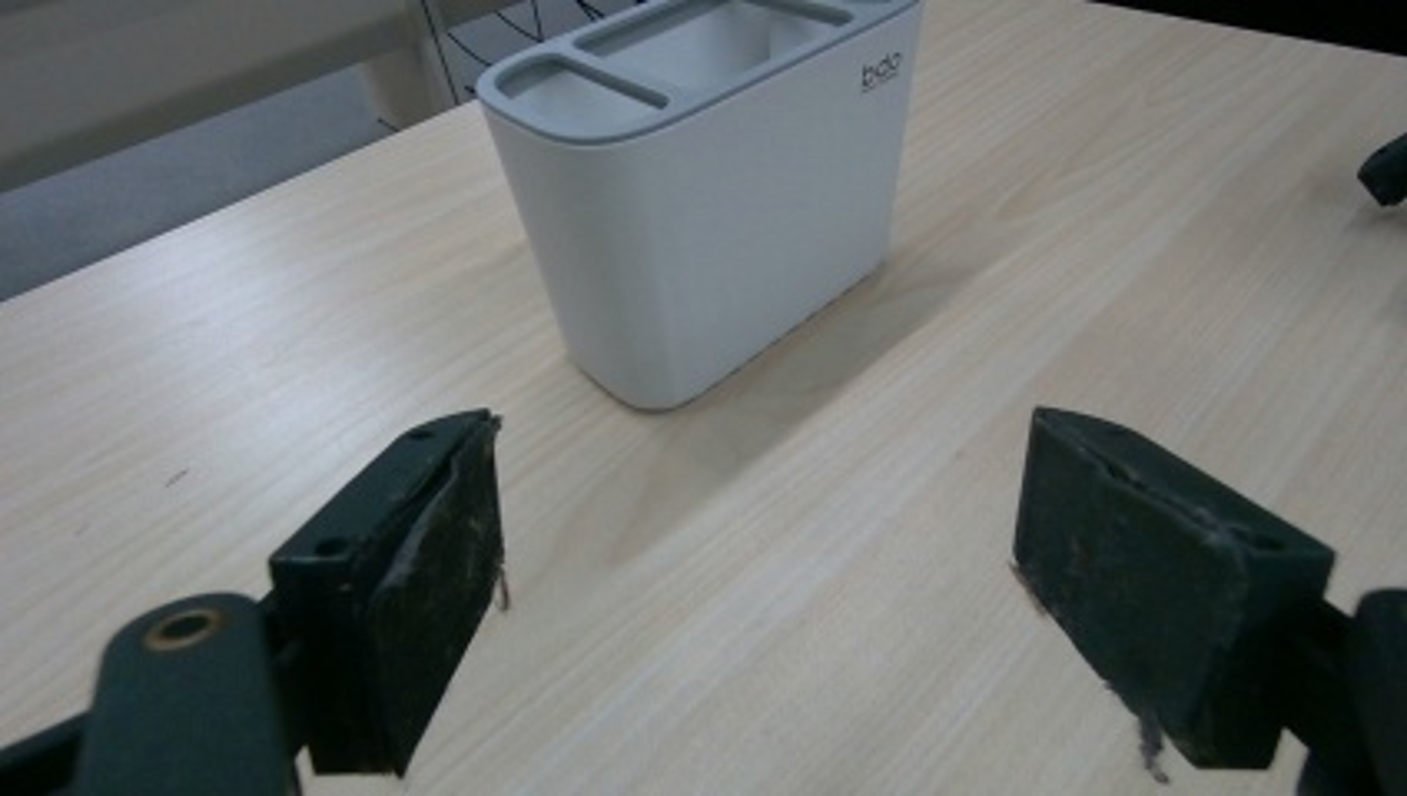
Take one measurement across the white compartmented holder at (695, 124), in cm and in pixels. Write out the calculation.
Actual size ≈ 14.1 cm
Edge pixels: (535, 249), (904, 119)
Size in the image = √((904 − 535)² + (249 − 119)²) = 391 px
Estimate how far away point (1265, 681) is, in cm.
6.6
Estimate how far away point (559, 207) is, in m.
0.215
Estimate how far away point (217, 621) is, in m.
0.062
